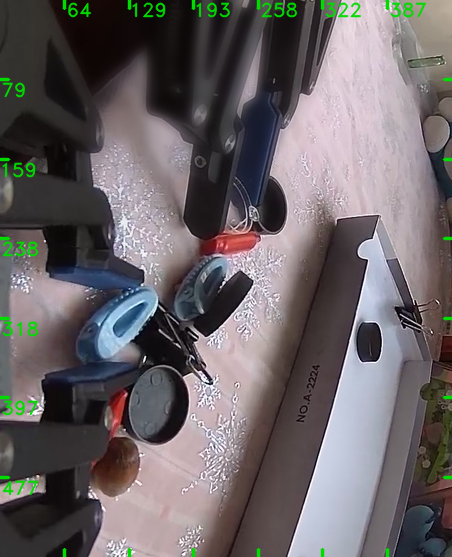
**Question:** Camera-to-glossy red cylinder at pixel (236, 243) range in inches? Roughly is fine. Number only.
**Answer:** 9

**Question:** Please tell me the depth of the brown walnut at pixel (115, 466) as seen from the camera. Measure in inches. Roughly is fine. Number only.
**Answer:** 6

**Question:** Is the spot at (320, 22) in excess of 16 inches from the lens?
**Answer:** no

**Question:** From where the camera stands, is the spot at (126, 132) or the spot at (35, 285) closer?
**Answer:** spot at (35, 285)

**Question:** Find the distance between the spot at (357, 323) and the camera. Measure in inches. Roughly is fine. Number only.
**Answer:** 14

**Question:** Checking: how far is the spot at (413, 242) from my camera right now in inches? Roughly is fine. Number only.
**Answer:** 21

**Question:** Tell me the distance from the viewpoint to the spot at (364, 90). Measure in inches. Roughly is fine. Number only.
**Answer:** 17

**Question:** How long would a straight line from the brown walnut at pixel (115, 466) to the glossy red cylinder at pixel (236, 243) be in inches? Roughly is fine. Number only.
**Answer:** 5

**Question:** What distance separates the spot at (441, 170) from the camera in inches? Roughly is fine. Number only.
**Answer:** 27

